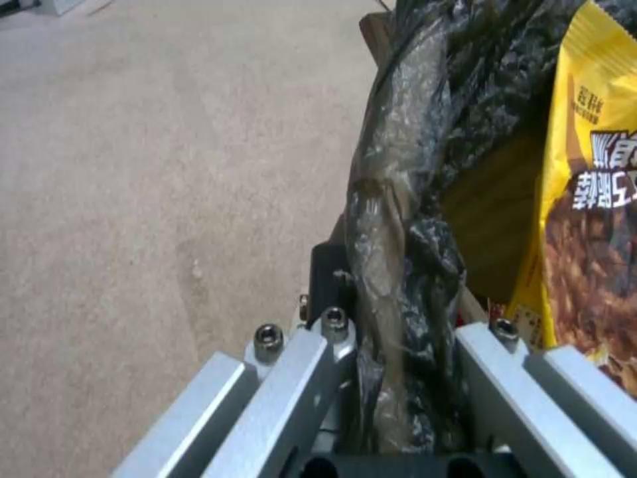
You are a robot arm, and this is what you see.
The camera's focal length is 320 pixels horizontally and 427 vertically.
the spot at x=219, y=220 observed depth:
22 inches
distance between the spot at x=47, y=432 and the spot at x=75, y=62:
31 inches
more remote of the spot at x=282, y=94 and the spot at x=47, y=432:
The spot at x=282, y=94
